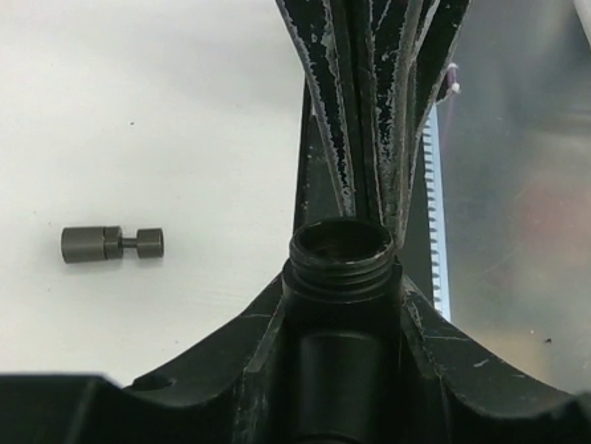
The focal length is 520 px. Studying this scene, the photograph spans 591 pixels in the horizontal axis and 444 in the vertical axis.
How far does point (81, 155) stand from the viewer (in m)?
0.464

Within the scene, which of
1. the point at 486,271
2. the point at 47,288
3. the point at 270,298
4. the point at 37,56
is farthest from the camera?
the point at 37,56

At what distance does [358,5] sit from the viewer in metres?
0.090

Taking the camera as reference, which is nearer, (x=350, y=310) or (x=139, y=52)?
(x=350, y=310)

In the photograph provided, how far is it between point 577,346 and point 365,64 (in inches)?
16.50

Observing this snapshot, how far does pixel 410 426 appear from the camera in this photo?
3.31 inches

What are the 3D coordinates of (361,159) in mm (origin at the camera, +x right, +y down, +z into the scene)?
(13, -12, 103)

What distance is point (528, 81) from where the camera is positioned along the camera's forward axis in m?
0.564

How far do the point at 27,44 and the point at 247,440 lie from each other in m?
0.552

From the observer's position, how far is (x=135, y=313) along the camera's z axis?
0.403m

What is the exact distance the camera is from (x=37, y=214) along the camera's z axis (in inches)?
17.10

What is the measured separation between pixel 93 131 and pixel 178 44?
0.132 metres

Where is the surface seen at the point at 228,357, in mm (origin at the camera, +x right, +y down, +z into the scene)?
(-11, 23, 88)

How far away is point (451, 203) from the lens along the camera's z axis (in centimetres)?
47.7

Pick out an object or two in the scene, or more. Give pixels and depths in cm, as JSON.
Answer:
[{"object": "table", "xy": [109, 62], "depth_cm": 51.6}]

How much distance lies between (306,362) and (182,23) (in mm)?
524

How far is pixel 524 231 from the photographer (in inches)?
18.49

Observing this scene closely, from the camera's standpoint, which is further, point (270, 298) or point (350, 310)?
point (270, 298)
